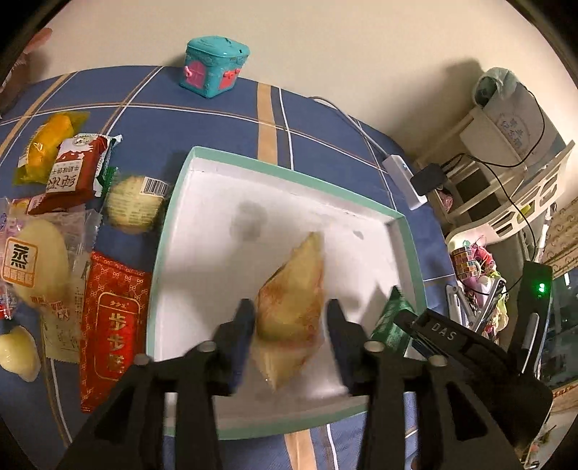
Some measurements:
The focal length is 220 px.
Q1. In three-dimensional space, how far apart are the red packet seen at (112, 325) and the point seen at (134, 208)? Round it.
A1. 0.09 m

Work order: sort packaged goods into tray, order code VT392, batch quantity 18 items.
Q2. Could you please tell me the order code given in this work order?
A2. VT392

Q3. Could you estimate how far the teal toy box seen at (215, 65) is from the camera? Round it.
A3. 0.21 m

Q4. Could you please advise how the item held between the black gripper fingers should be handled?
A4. Please grip it gently and keep it steady, as squeezing too hard could crush it.

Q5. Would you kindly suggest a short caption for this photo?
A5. Gripper holding an item over a tray

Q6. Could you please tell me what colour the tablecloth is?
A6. The tablecloth is mainly dark blue, with tan and white stripes.

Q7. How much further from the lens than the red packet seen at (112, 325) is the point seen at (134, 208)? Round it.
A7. 0.04 m

